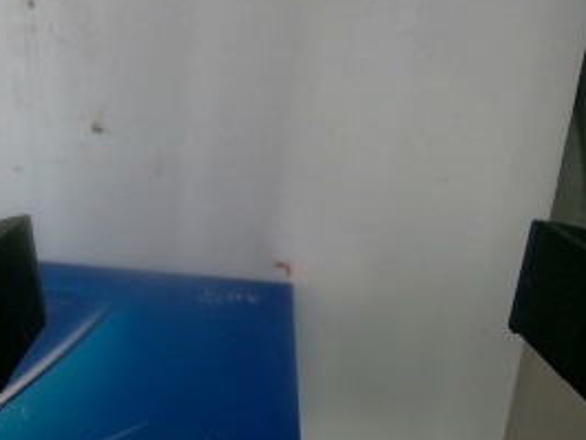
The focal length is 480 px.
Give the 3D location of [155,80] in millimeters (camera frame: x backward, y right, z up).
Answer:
(-259, -77, 78)

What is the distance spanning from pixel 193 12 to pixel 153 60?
3.4 centimetres

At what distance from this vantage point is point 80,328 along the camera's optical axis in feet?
0.70

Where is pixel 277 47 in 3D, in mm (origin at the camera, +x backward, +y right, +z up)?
(-258, -9, 93)

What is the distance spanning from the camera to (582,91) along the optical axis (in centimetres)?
39.7

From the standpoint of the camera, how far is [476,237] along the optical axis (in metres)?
0.29

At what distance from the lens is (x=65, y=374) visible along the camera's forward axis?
0.18 meters

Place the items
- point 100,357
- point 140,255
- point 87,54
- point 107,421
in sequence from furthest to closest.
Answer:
1. point 140,255
2. point 87,54
3. point 100,357
4. point 107,421

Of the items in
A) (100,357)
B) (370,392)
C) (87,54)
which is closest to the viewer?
(100,357)

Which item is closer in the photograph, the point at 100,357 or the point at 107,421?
the point at 107,421

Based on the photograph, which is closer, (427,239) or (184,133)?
(184,133)

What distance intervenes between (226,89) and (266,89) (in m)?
0.02

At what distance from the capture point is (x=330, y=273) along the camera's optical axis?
292mm

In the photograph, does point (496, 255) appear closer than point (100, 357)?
No

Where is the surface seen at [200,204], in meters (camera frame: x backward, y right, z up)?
(-0.278, -0.055, 0.009)

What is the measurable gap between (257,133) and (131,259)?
4.28 inches

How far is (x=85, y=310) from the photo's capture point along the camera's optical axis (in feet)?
0.75

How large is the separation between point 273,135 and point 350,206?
2.36 inches

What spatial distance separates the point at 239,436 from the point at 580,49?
252 millimetres

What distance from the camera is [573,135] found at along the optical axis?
0.39m

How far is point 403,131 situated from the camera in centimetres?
27.2

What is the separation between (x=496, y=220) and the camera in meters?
0.29

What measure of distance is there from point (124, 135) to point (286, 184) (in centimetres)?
9.7
